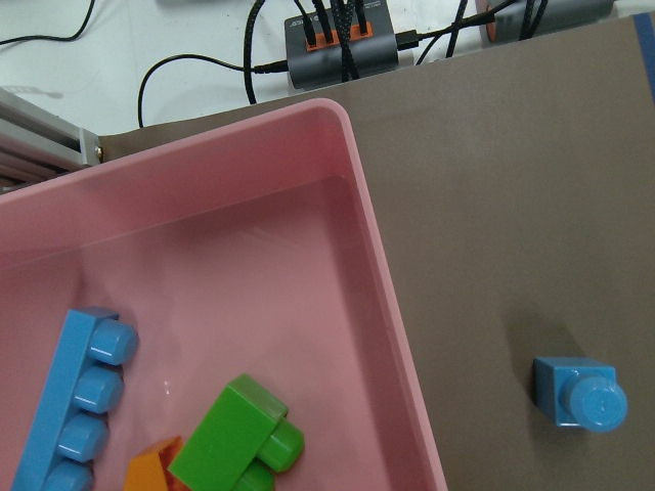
Q1. point column 315, row 106 or point column 186, row 362 nearer to camera
A1. Point column 315, row 106.

Q2. How far apart, point to point, are point column 64, row 40 and point column 315, row 106?
A2. 40.1 cm.

Q3. Need depth of point column 299, row 364 from the camera.
A3. 30.6 cm.

Q4. Taking 13 cm as the threshold, is point column 118, row 313 beyond it from the camera? Answer yes or no.
A4. Yes.

